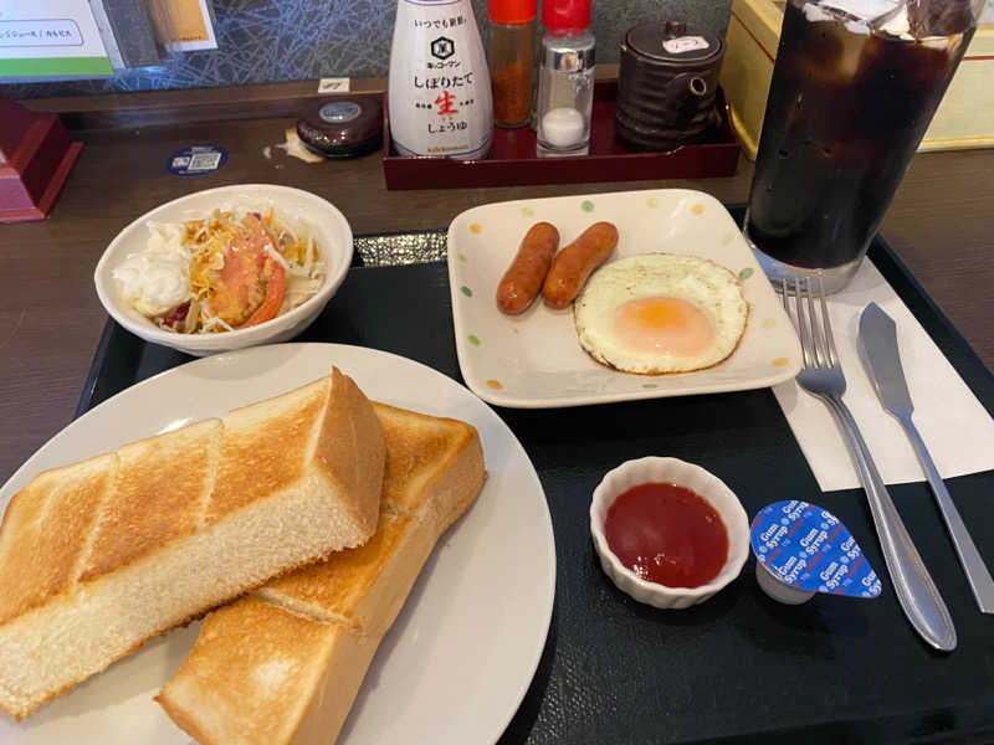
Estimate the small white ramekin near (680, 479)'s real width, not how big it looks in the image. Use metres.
0.068

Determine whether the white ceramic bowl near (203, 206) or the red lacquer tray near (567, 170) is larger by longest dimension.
red lacquer tray

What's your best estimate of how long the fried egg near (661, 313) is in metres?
0.090

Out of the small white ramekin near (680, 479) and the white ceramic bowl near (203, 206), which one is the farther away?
white ceramic bowl

